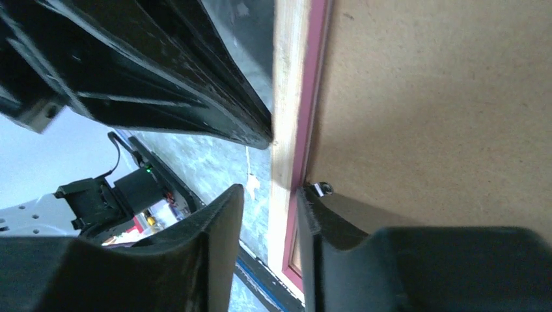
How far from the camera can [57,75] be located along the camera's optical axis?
9.6 centimetres

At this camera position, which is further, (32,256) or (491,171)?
(491,171)

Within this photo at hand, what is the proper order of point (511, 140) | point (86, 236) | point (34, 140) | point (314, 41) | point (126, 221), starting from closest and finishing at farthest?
1. point (511, 140)
2. point (314, 41)
3. point (86, 236)
4. point (126, 221)
5. point (34, 140)

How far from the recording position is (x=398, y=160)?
0.317 ft

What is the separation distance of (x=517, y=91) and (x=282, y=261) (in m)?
0.177

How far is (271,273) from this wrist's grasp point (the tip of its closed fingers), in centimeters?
19.0

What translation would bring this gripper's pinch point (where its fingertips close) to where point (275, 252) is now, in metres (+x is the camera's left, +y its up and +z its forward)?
(-0.002, -0.053, 0.057)

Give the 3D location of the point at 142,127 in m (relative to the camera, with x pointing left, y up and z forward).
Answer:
(0.064, 0.013, 0.129)

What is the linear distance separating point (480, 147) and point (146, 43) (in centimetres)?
10.2

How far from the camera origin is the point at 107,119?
12.5 centimetres

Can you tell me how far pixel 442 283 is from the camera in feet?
0.098

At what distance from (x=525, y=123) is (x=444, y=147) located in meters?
0.020

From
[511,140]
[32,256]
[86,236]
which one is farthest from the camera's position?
[86,236]

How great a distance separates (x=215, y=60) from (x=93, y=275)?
8.7cm

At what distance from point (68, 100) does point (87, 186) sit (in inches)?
13.08

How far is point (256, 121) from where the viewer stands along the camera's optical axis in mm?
124

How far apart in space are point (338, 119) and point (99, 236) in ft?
1.319

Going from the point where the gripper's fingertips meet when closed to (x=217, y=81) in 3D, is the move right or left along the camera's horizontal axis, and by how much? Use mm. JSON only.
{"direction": "left", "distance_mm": 19}

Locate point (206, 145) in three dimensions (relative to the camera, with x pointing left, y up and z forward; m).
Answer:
(0.069, 0.008, 0.261)

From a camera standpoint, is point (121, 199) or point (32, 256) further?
point (121, 199)

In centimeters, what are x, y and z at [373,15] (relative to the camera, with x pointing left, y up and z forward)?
(-2.6, 3.9, 7.9)

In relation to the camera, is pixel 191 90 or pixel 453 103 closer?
pixel 453 103

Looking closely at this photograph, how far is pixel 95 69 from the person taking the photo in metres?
0.109

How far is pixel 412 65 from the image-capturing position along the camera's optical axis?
78mm

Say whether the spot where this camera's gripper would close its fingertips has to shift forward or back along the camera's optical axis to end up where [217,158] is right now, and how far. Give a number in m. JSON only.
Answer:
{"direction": "forward", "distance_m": 0.108}

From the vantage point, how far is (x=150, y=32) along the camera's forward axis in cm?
8.8

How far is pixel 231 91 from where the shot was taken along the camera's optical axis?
0.376ft
